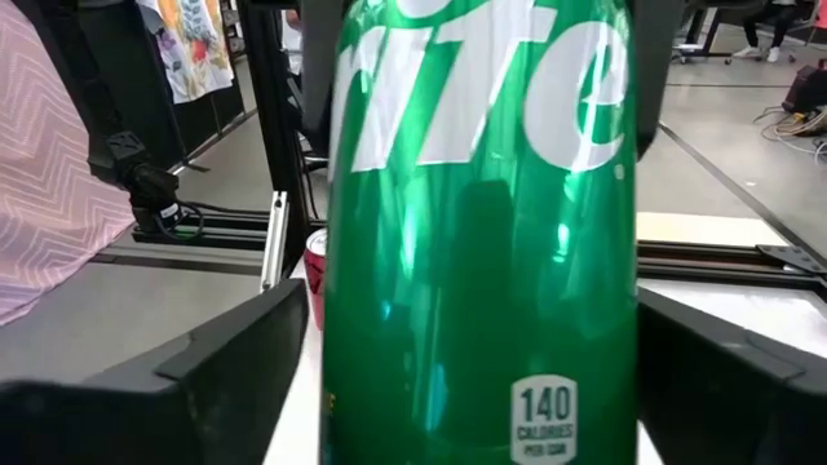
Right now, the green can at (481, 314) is 40 millimeters from the gripper tips.
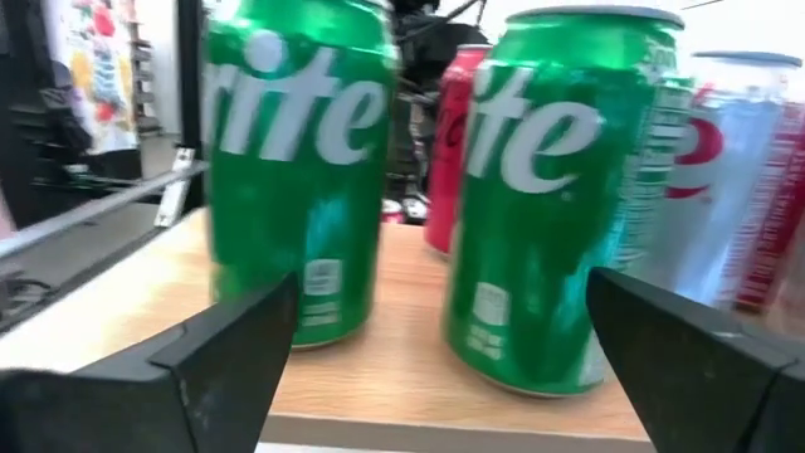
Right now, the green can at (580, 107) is 65 millimeters from the gripper tips.
